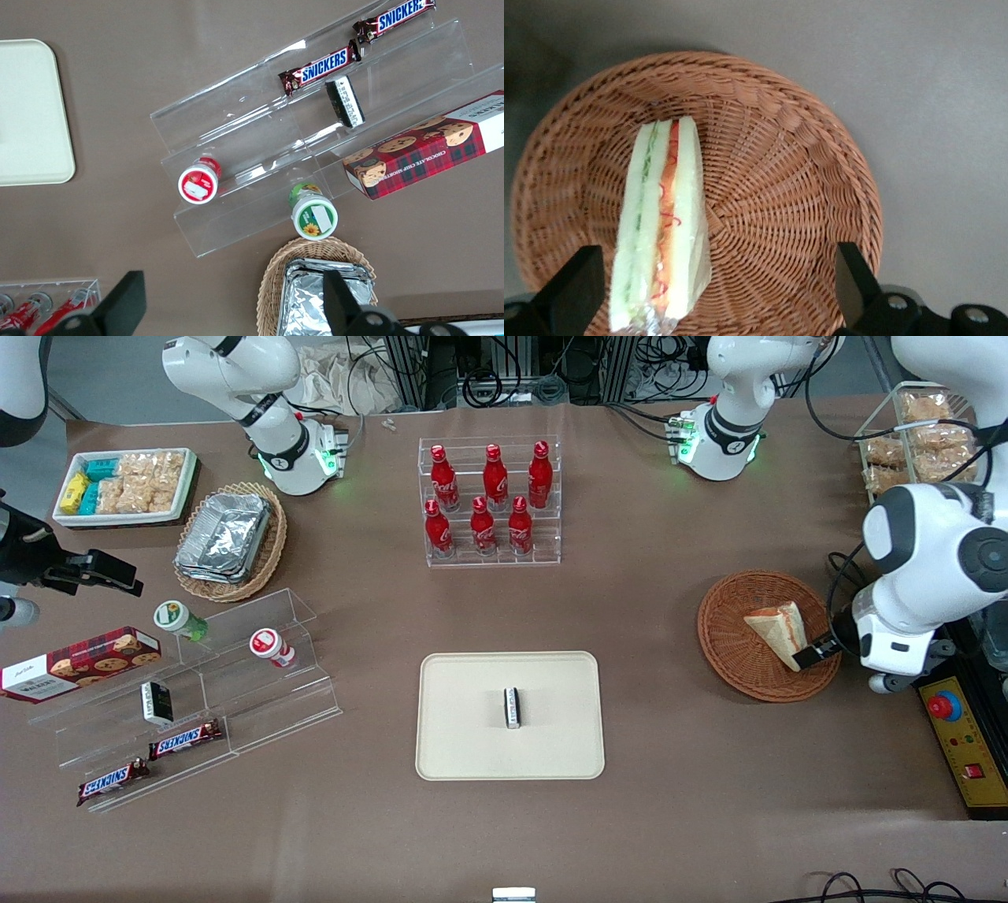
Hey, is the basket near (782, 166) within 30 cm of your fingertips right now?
yes

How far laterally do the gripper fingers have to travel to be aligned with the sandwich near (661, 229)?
6.3 cm to the left

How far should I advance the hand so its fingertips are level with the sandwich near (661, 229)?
9.9 cm

